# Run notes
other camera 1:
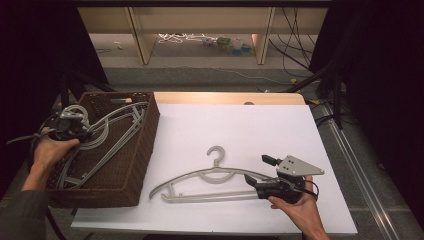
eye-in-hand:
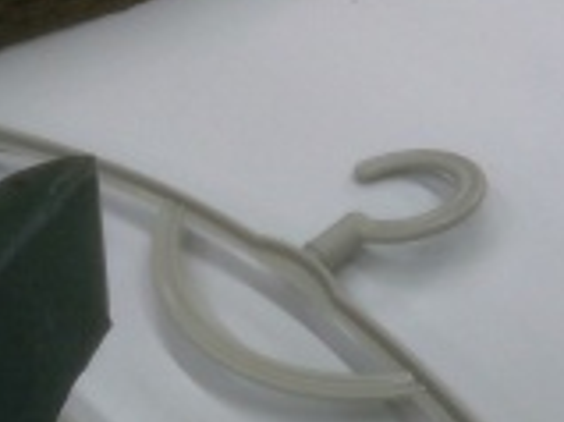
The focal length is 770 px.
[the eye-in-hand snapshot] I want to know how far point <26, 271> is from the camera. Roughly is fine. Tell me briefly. The distance from the camera to point <26, 271> is 8 cm.
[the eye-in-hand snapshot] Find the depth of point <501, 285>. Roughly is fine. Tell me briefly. Point <501, 285> appears at a camera distance of 28 cm.
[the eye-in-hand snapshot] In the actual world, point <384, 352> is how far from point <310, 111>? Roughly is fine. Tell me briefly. The straight-line distance between point <384, 352> and point <310, 111> is 14 cm.
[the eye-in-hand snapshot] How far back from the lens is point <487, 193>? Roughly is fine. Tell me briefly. The camera's distance to point <487, 193> comes out to 31 cm.
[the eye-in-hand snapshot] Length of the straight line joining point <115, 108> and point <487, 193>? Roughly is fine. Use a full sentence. Taking depth into account, point <115, 108> and point <487, 193> are 18 cm apart.
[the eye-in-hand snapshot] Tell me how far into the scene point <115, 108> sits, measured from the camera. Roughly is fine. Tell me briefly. Point <115, 108> has a depth from the camera of 37 cm.
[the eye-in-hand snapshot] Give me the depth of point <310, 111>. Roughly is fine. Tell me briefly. Point <310, 111> is at a depth of 36 cm.
